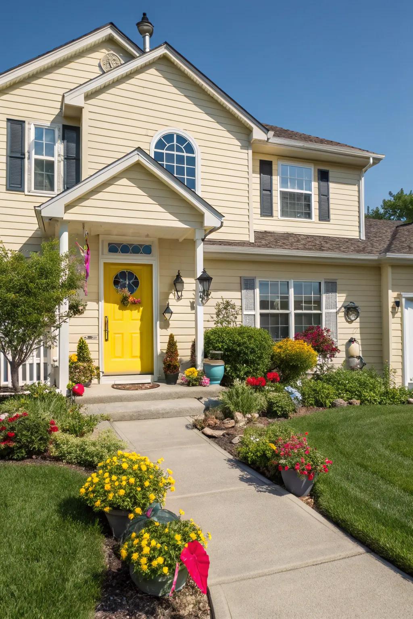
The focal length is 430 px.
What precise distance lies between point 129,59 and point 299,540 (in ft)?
38.1

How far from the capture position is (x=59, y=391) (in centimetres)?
771

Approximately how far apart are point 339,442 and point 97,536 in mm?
3858

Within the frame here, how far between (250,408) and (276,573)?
4.06 m

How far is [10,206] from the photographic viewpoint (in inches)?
367

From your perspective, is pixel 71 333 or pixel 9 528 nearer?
pixel 9 528

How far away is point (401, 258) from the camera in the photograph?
11.3 metres

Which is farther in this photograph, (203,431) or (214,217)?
(214,217)

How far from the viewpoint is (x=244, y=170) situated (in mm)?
11219

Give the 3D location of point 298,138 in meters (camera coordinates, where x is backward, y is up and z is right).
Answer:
(-12.12, 4.88, 2.61)

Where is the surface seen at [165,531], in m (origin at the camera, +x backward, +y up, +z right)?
(-2.88, -1.51, -0.27)

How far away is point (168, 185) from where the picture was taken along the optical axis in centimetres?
834

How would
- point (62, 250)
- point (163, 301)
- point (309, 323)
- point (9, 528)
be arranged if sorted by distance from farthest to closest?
point (309, 323) > point (163, 301) > point (62, 250) > point (9, 528)

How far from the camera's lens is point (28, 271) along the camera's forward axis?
255 inches

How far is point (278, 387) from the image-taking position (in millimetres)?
8438

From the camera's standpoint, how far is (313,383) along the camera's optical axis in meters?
9.09

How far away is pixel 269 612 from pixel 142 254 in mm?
7771

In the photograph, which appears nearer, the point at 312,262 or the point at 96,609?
the point at 96,609

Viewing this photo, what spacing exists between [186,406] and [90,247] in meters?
4.06

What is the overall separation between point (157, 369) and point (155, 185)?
3.94 meters

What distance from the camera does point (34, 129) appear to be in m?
9.66

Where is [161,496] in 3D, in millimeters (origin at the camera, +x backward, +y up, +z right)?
(-3543, -1557, -378)

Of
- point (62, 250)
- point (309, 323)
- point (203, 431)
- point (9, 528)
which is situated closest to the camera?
point (9, 528)
